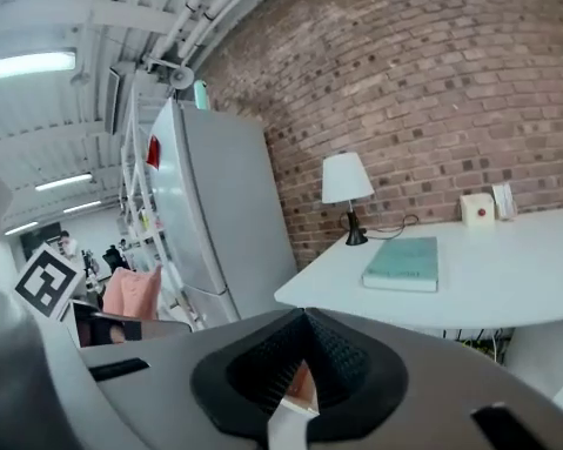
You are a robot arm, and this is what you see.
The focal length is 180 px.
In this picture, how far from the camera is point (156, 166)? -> 0.717 metres
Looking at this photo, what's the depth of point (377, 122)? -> 0.612 metres
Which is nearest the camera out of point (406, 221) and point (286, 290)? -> point (286, 290)
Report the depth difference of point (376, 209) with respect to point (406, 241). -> 0.281 metres
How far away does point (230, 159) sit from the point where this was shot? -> 0.770 metres
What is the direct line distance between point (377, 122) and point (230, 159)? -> 0.664 metres
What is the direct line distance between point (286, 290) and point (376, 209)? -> 0.546 metres
